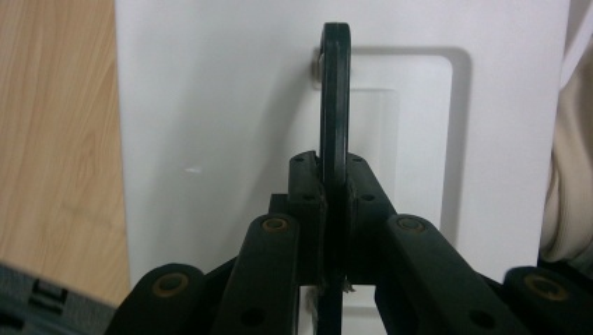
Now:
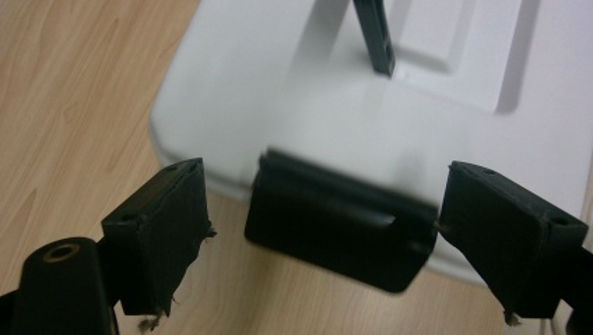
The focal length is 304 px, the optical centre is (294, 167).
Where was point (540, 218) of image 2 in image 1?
on the gripper
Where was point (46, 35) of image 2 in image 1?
out of view
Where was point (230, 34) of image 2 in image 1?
out of view
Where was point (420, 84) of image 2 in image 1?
out of view
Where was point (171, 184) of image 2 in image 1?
on the gripper
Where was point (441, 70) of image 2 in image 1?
out of view
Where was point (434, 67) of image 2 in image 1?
out of view
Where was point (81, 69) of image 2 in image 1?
out of view
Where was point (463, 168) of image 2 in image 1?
on the gripper
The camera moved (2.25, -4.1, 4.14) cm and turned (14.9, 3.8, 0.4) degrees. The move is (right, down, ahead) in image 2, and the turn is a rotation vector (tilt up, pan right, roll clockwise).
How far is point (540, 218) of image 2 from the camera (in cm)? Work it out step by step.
Match in image 1: it moves with the camera, so can't triangulate
Depth: about 6.5 cm
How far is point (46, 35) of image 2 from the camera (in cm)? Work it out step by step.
Match in image 1: out of view, so can't triangulate
Depth: about 29.2 cm
